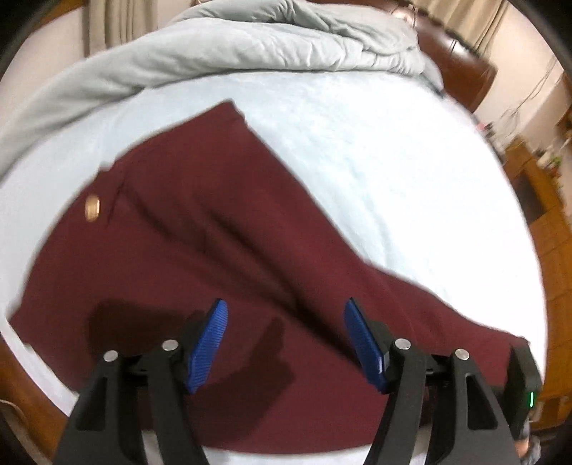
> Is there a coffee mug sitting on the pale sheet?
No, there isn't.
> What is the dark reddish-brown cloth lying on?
It is lying on a pale bluish-white sheet.
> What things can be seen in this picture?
There is a dark maroon cloth, a pale sheet with a bunched-up edge, black and blue gripper parts, and some brown wooden-looking surfaces at the edges.
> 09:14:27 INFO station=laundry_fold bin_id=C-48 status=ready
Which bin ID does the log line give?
C-48
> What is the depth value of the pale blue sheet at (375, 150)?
13.8 in
